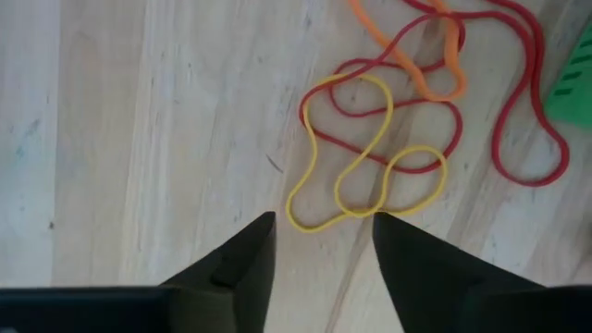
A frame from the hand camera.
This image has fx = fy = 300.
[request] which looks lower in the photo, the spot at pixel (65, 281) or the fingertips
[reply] The spot at pixel (65, 281).
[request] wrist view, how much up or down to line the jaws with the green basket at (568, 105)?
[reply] 3.8 cm up.
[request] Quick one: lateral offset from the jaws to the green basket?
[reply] 10.5 cm to the right.
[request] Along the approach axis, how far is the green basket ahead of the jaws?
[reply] Roughly 3.2 cm.
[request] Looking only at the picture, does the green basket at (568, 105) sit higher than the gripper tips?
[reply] Yes.
